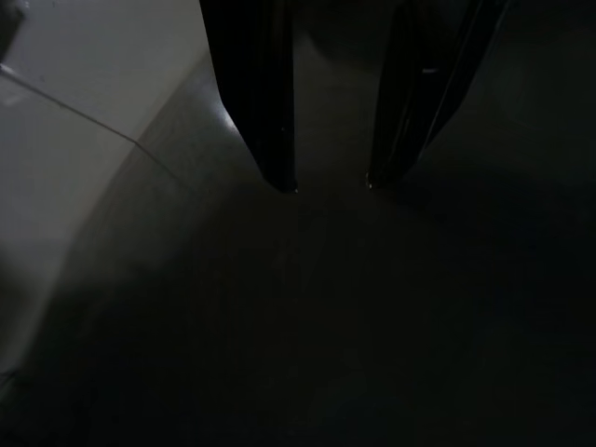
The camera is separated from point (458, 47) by 6.6 cm.
